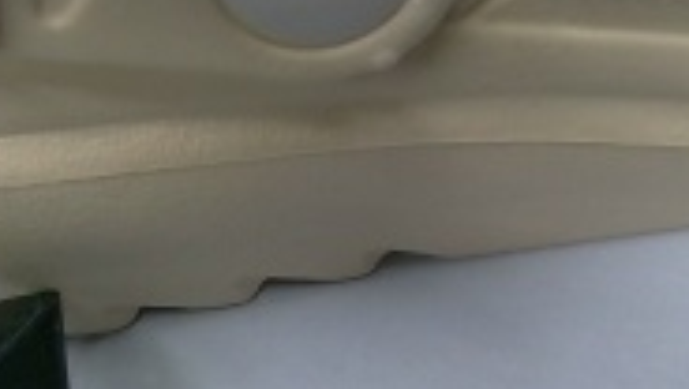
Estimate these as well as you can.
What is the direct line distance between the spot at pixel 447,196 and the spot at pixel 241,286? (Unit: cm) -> 2.8
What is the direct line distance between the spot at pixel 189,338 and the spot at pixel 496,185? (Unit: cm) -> 4.4
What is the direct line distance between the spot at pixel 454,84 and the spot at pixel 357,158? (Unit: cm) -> 1.3
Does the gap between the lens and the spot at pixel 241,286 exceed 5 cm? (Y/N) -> Y
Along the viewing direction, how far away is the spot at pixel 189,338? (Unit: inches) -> 4.1
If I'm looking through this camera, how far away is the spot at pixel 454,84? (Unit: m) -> 0.081
